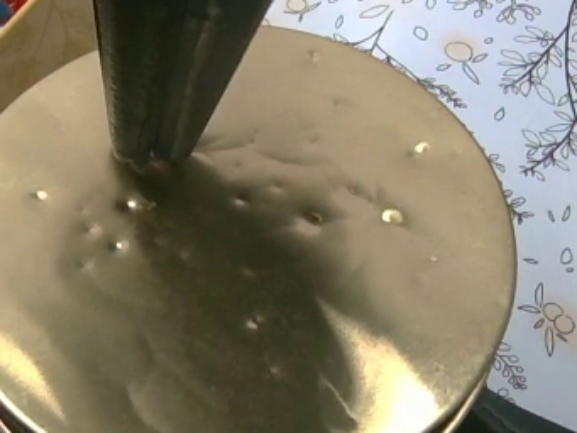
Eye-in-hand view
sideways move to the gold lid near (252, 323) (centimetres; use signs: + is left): -0.4
